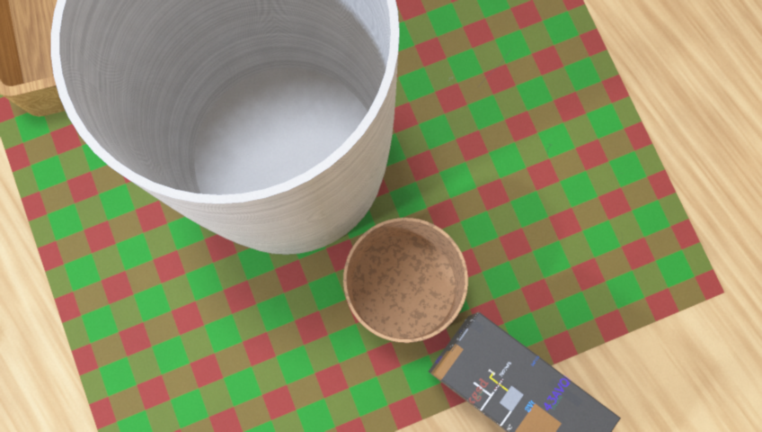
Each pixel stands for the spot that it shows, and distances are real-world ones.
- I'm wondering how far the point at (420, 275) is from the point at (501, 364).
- 7.6 centimeters.
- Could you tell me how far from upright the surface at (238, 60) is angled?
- 4°.
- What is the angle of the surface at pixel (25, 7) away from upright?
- 90°.
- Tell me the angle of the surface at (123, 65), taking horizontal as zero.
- 89°.
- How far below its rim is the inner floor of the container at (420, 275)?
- 4.2 centimeters.
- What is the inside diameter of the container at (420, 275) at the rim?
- 6.0 centimeters.
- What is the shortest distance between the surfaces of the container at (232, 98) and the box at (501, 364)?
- 7.8 centimeters.
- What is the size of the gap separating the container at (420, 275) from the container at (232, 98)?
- 1.0 centimeters.
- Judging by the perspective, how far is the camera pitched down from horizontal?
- 80°.
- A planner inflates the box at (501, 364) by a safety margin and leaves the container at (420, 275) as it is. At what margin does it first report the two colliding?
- 0.7 centimeters.
